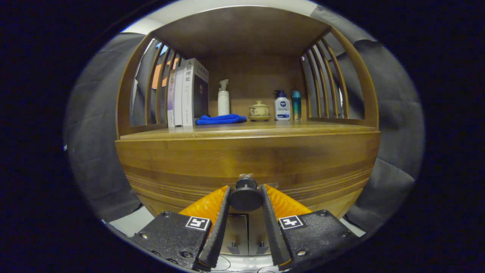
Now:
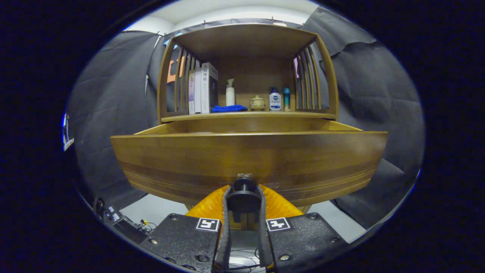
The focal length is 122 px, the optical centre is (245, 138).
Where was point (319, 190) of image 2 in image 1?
moved
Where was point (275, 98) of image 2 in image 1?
[282, 104]
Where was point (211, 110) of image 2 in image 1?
[196, 123]
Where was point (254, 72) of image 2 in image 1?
[254, 71]
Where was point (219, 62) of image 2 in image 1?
[211, 61]
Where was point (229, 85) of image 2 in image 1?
[222, 89]
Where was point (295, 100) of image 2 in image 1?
[307, 107]
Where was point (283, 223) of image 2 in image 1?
on the gripper
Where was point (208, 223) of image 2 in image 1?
on the gripper
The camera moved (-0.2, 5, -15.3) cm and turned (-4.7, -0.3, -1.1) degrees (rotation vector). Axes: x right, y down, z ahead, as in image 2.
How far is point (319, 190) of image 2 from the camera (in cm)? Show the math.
Same point in image 1: it moved, so can't triangulate
Depth by eye ≈ 13.9 cm
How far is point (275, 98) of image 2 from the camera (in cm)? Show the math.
Same point in image 1: (282, 104)
Lens distortion: too large to triangulate
Depth by eye ≈ 57.2 cm
